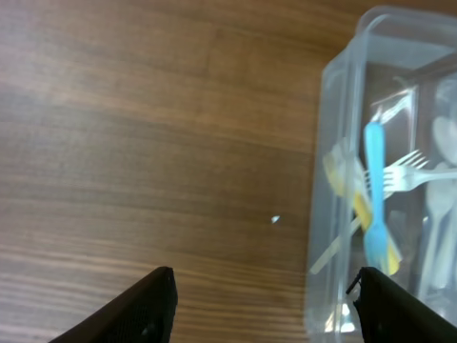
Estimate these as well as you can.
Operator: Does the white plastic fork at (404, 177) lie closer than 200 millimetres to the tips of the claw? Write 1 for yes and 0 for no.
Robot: 0
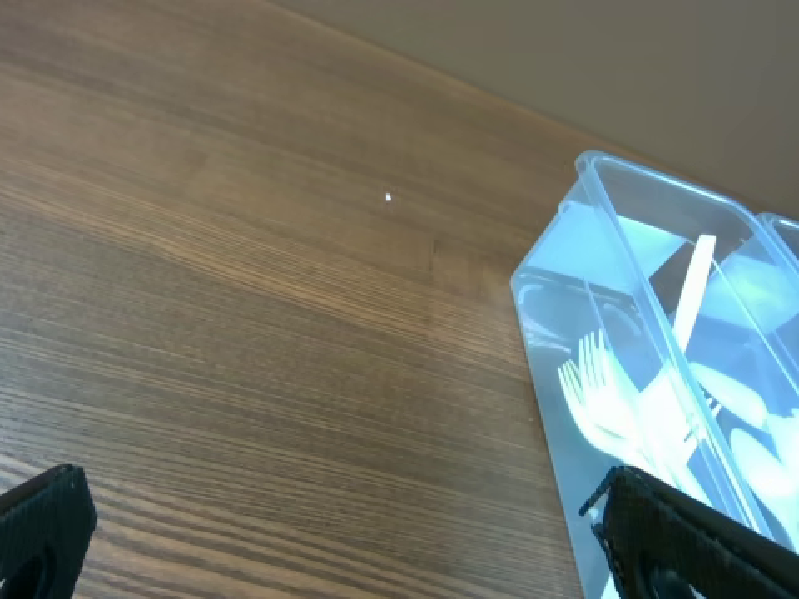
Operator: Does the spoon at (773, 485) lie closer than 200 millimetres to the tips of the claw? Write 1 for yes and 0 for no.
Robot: 0
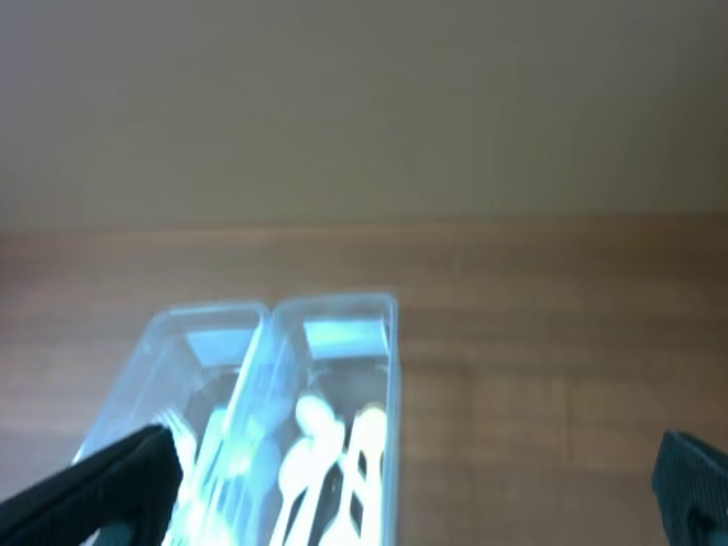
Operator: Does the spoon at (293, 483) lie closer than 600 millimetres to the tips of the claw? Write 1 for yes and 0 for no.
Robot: 1
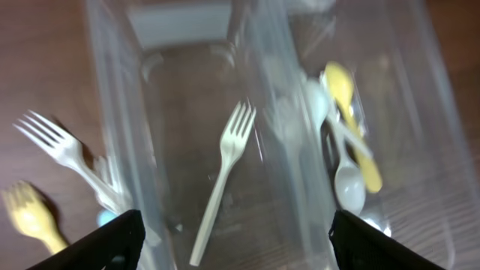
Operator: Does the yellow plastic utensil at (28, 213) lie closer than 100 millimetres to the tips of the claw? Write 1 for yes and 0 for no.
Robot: 0
